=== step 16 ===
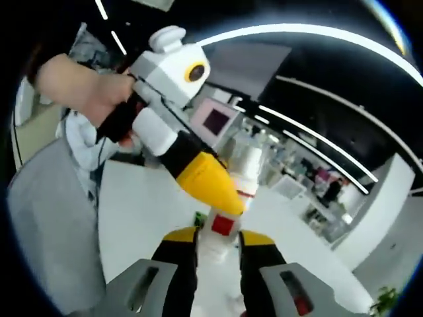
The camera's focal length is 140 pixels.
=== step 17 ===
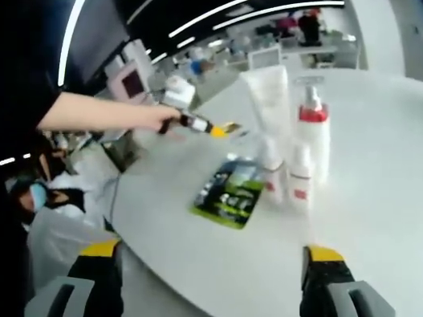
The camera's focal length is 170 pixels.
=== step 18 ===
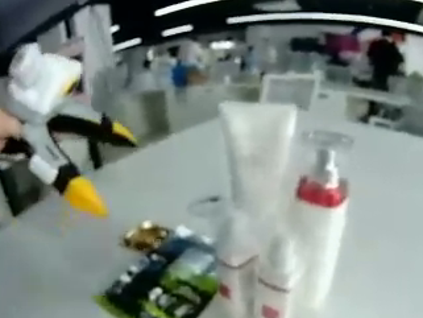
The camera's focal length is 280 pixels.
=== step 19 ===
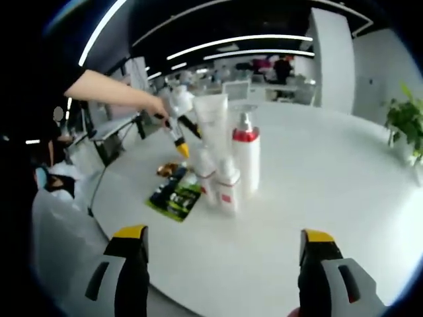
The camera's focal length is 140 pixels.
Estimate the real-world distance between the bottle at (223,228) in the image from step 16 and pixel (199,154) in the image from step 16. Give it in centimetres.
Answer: 6
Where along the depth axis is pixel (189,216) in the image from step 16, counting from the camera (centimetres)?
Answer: 42
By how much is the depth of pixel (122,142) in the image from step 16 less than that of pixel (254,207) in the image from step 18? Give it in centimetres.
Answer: 10
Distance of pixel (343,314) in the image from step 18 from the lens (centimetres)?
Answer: 21
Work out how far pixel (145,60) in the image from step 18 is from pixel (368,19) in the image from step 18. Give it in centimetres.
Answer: 331
